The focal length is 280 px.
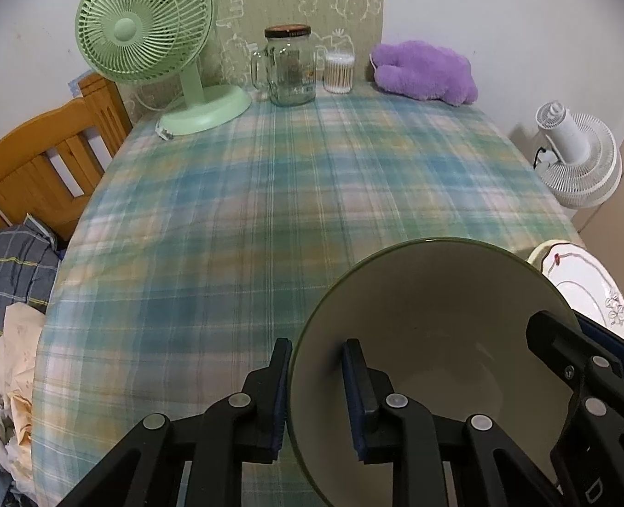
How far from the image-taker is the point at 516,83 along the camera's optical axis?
0.484 m

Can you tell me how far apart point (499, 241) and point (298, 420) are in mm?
284

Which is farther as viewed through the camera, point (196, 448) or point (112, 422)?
point (112, 422)

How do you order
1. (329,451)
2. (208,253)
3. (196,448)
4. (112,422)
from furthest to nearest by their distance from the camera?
1. (208,253)
2. (112,422)
3. (329,451)
4. (196,448)

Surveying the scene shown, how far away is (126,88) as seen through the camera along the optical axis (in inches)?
17.20

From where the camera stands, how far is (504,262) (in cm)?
11.0

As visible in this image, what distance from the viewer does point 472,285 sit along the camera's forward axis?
123mm

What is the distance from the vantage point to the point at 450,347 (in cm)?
13.5

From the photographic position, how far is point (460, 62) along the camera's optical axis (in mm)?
411

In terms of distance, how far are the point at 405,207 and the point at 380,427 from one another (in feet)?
0.832

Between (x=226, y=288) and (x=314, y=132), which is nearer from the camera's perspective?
(x=226, y=288)

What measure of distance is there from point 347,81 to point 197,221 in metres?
0.377

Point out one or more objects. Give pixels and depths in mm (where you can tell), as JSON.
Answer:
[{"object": "glass jar", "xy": [290, 67]}, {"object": "green desk fan", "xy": [142, 30]}, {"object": "plaid-covered table", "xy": [244, 228], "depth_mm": 272}, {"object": "purple plush toy", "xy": [423, 72], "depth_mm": 420}, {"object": "wooden chair", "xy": [37, 168]}, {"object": "large bowl", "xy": [442, 320], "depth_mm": 134}]

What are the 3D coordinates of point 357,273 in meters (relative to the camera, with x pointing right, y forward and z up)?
(0.019, 0.117, -0.009)

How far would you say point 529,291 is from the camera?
0.103 metres

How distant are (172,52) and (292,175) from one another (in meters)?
0.239

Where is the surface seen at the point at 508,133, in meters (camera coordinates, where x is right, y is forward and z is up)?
(0.564, 0.620, 0.359)

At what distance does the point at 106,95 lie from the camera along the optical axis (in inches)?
15.77
